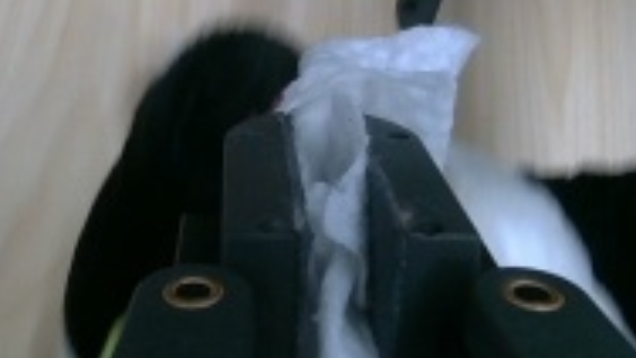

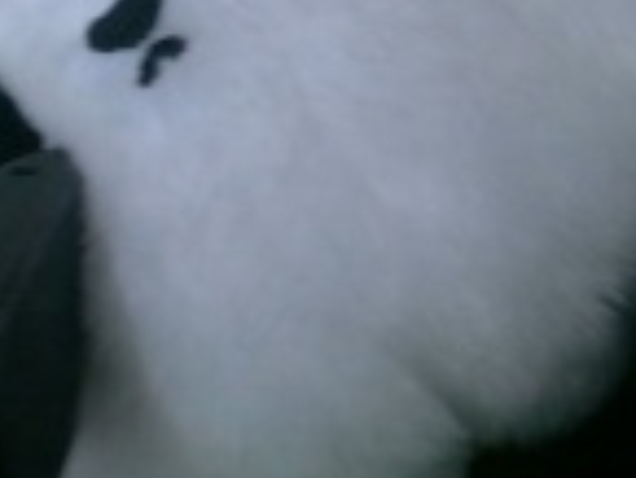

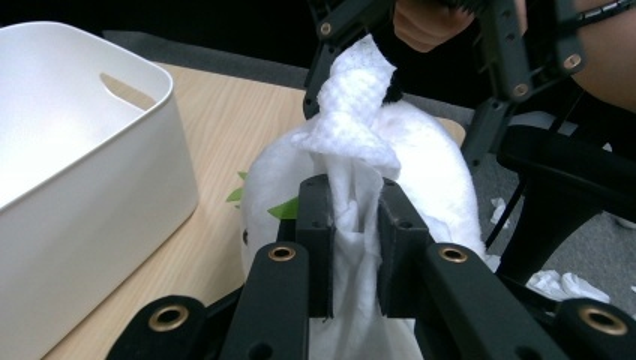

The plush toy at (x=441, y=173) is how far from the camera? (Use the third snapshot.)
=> 12.6 cm
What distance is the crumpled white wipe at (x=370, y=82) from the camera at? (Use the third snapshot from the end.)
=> 9.8 cm
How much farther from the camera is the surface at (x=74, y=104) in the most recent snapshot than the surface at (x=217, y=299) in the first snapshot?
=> 27.0 cm
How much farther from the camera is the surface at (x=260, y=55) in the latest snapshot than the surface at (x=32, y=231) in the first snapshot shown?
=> 141.6 cm
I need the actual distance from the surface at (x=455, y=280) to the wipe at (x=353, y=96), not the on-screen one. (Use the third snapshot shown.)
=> 7.0 cm
